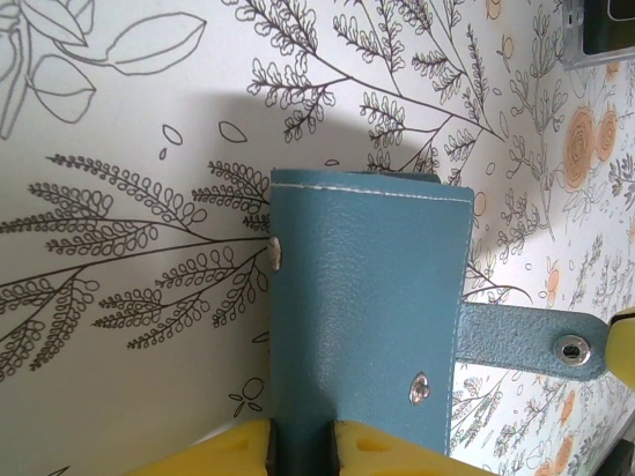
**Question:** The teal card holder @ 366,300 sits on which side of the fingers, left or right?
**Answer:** right

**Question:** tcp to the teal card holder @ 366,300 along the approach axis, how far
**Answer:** approx. 1.1 cm

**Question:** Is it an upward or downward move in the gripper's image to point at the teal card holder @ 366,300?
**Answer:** up

